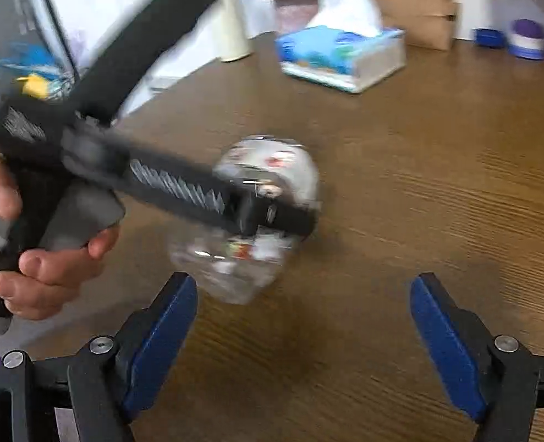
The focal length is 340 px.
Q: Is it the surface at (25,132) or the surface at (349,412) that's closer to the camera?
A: The surface at (25,132)
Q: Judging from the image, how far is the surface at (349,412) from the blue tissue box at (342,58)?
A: 33.3 cm
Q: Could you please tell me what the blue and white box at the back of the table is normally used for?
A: It is normally used to hold and dispense tissues.
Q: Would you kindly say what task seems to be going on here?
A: Grasping or placing a clear container
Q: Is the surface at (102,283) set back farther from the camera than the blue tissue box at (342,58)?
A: Nope
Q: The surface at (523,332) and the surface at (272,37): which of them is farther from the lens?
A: The surface at (272,37)
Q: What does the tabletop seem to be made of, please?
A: The tabletop seems to be made of brown wood or a wood-look material.
